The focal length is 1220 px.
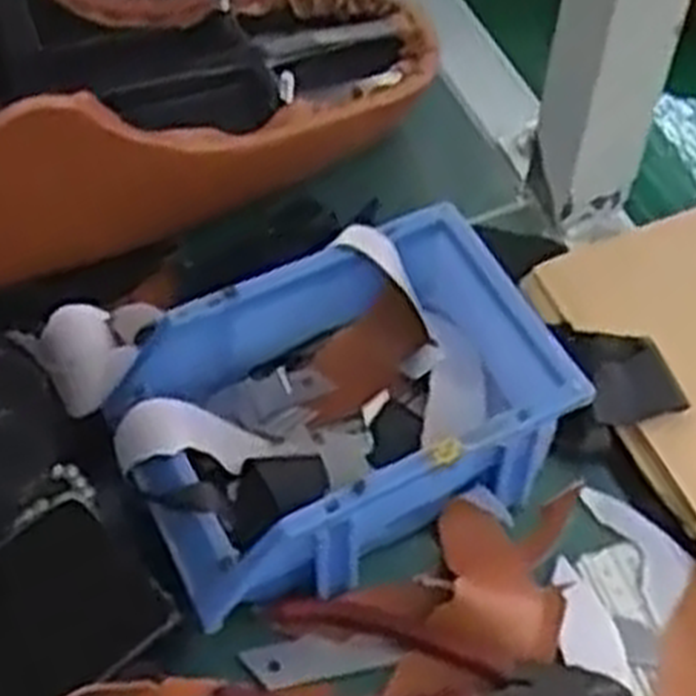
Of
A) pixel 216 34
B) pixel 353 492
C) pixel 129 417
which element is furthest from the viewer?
pixel 216 34

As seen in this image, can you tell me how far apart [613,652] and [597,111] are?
0.822 ft

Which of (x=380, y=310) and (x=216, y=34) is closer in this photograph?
(x=380, y=310)

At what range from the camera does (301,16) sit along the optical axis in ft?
2.384

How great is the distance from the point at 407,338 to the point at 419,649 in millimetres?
150

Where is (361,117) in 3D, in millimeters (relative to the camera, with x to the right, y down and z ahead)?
(7, -123, 652)

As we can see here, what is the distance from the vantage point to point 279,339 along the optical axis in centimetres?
57.0

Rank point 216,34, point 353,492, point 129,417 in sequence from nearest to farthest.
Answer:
point 353,492
point 129,417
point 216,34

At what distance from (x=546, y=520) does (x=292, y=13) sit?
1.142ft

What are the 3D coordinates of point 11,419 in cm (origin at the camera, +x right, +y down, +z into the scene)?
(-14.7, 3.1, 52.9)

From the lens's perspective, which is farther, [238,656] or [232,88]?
[232,88]

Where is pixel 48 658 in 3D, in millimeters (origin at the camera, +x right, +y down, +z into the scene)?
(-134, 139, 547)

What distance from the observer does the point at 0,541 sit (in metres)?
0.527

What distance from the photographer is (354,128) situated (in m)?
0.654

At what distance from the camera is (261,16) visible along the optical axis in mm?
724

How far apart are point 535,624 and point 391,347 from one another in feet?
0.478

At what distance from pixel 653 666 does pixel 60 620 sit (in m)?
0.256

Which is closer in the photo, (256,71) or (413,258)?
(413,258)

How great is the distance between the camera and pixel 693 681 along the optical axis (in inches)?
20.34

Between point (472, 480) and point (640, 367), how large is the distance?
0.112 meters

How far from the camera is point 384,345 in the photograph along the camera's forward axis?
0.589 metres

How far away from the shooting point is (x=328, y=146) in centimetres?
65.4

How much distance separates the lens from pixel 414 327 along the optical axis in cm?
59.1
